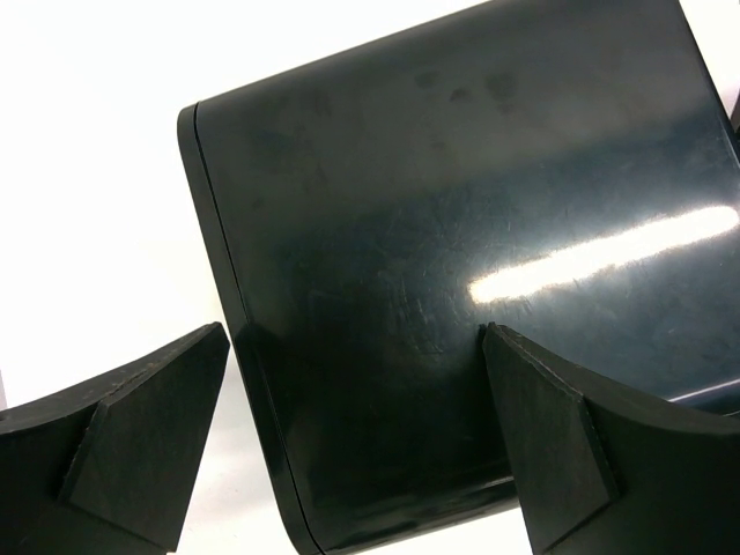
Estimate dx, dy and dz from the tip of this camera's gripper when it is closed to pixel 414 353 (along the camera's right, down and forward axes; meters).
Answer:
(0.021, 0.008, 0.008)

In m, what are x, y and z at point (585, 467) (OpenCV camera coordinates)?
(0.039, 0.035, 0.082)

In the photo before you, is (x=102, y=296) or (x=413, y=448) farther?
(x=102, y=296)

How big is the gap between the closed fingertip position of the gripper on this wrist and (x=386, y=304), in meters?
0.018

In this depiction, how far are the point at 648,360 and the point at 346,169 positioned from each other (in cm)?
12.3

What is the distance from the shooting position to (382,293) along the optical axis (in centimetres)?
16.0

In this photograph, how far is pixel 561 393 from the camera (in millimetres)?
92

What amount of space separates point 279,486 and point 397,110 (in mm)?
142

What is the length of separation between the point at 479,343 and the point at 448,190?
55mm

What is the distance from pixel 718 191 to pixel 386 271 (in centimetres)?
11.7

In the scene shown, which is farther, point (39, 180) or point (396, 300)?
point (39, 180)

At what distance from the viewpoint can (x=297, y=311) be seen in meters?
0.162

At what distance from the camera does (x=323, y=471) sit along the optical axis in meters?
0.157

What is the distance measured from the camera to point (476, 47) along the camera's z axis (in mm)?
167

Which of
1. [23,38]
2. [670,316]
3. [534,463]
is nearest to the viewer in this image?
[534,463]

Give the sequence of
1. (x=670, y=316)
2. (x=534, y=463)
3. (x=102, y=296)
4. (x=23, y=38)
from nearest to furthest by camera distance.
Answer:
(x=534, y=463) → (x=670, y=316) → (x=102, y=296) → (x=23, y=38)

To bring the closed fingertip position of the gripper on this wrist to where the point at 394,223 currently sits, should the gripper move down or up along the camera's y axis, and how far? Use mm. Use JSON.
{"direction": "up", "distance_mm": 38}

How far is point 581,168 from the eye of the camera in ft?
0.519

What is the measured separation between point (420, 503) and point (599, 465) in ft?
0.311

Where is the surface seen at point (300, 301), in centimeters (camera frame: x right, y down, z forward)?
(-2.7, 0.8, 16.3)

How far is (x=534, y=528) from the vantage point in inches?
4.23

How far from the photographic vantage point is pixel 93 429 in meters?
0.079

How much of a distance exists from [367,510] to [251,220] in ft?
0.366

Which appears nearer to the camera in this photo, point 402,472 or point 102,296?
point 402,472

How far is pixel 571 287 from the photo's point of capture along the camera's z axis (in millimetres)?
154

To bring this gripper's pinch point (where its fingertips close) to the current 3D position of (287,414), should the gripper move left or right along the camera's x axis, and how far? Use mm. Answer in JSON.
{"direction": "left", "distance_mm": 24}

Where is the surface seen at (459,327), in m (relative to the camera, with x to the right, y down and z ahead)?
(0.029, 0.017, 0.157)
